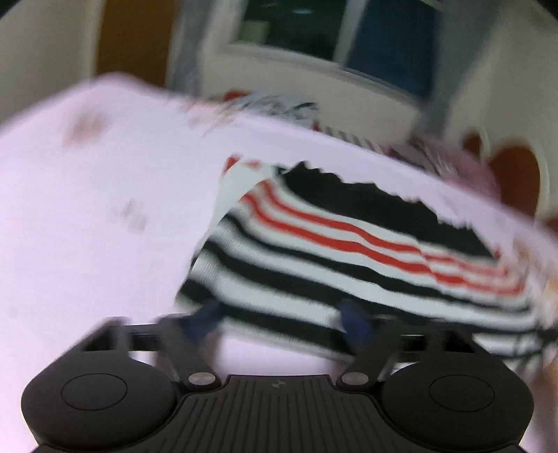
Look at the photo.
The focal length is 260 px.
Depth to pixel (426,90), please. In cm, please. Format: JSON
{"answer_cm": 156.7}
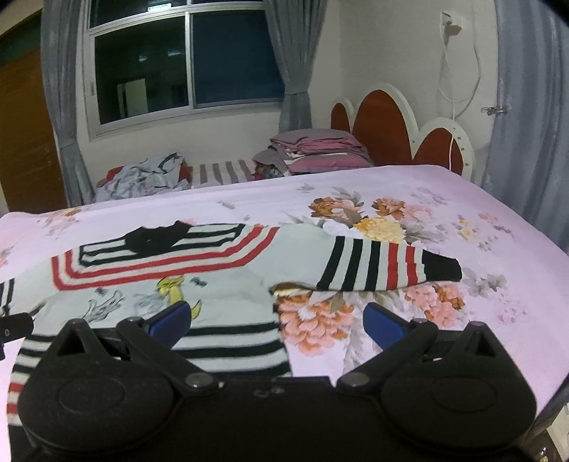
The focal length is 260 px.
Depth to pixel (359,171), please. In cm, please. Format: JSON
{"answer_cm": 84.8}
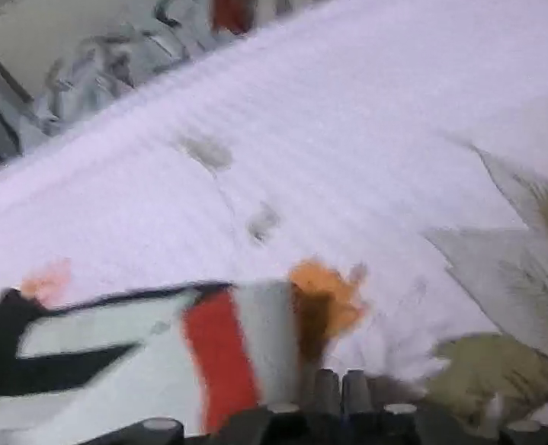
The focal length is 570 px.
Depth to pixel (109,377), please. In cm, please. Format: JSON
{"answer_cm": 17.6}
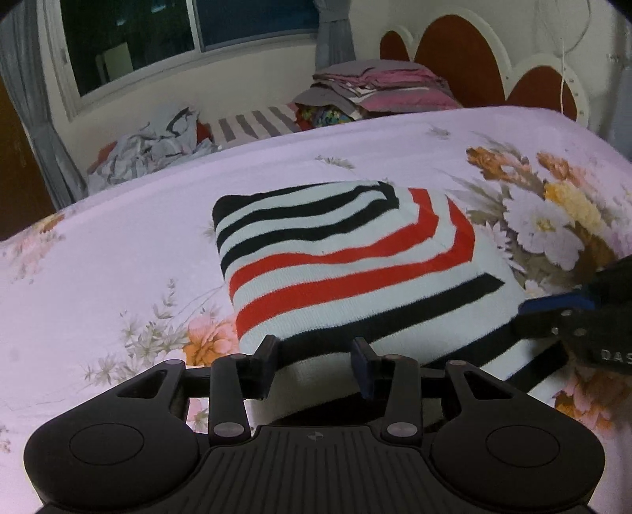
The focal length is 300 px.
Depth to pixel (520,62), please. In cm, please. Format: JSON
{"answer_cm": 72.2}
